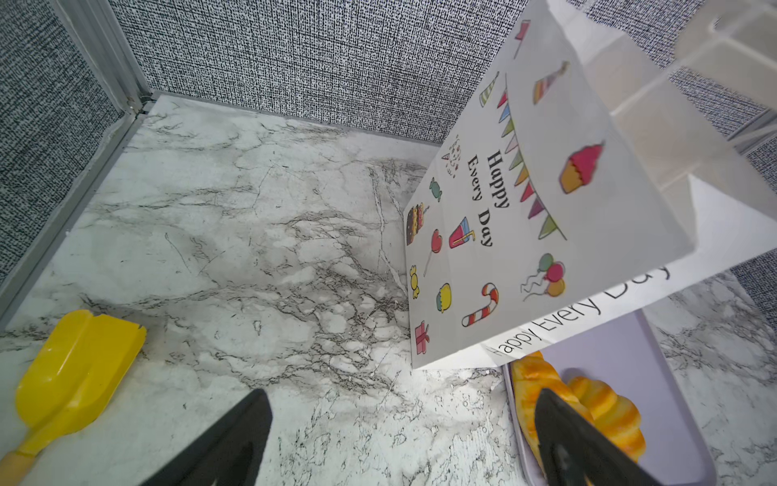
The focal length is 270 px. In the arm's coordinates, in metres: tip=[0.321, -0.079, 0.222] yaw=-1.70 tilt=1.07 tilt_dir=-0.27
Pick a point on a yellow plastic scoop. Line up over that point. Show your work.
Yellow plastic scoop: pixel (80, 369)
Going straight down, the gripper lands at: (343, 431)
Gap right in the image ≈ -0.231 m
Gap up in the image ≈ 0.042 m
Image right, in the arm's axes = (cos(yaw), sin(yaw)) = (cos(-1.70), sin(-1.70)) = (-0.129, -0.992)
Image up, in the arm's axes = (-sin(yaw), cos(yaw)) = (0.992, -0.129)
Move = gap right · image right + gap up · image up = -0.231 · (-0.129, -0.992) + 0.042 · (0.992, -0.129) = (0.071, 0.224) m
New position = tip + move = (0.321, -0.079) + (0.071, 0.224) = (0.392, 0.145) m
Length of the move = √(0.071² + 0.224²) = 0.235 m
Lined up already (within 0.02 m)? 0.235 ≥ 0.02, so no
